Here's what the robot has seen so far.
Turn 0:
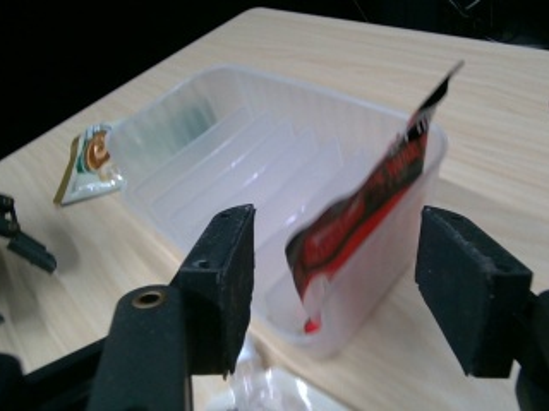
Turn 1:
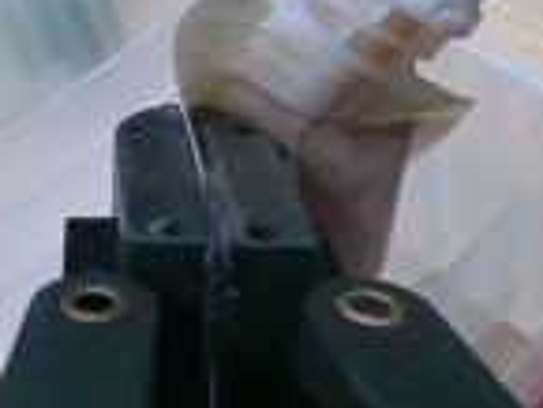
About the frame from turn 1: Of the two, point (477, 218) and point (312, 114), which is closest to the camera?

That would be point (312, 114).

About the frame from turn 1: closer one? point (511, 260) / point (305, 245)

Point (305, 245) is closer.

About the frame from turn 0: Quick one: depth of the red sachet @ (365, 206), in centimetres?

17.4 cm, roughly.

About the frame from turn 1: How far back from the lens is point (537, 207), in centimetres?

Close to 23.0 cm.

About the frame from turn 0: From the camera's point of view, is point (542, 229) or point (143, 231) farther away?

Probably point (143, 231).

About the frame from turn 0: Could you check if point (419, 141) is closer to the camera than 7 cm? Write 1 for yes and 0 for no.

0

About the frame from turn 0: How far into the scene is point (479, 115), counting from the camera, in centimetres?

Depth: 34.1 cm.

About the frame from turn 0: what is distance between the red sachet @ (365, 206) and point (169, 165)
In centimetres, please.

approx 18.5 cm

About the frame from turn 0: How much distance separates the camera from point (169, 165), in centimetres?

Somewhere near 30.4 cm.

